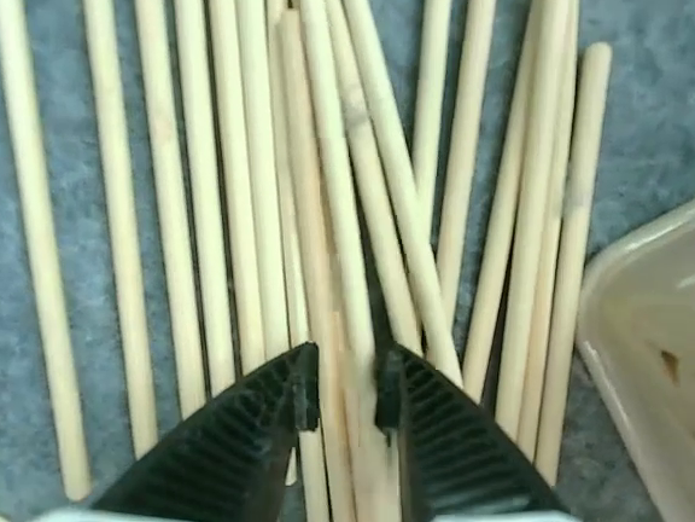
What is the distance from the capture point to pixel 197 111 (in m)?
0.116

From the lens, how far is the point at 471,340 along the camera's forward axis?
13.2 cm

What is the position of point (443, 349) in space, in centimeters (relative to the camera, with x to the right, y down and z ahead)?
(2.3, 2.1, 13.1)

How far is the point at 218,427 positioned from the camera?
97mm

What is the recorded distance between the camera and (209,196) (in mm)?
120

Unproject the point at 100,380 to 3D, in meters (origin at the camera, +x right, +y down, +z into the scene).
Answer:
(-0.058, 0.028, 0.130)

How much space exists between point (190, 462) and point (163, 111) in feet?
0.232

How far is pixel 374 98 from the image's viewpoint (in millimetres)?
114

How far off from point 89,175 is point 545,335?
11.1 centimetres

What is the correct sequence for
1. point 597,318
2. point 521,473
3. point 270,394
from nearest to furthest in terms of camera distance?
1. point 521,473
2. point 270,394
3. point 597,318

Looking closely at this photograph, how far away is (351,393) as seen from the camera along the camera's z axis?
13.2 centimetres

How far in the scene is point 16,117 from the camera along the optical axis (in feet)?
0.374

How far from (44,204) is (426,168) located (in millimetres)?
84

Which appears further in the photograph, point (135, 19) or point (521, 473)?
point (135, 19)

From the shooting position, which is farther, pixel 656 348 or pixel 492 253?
pixel 492 253

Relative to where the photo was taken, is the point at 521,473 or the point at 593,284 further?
the point at 593,284

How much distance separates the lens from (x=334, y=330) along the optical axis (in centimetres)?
12.9

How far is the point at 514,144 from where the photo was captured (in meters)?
0.122

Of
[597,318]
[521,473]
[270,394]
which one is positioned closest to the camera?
[521,473]

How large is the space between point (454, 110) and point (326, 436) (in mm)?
83

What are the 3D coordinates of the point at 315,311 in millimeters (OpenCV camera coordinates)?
(-7, 12, 126)

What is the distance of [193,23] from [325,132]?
0.035m
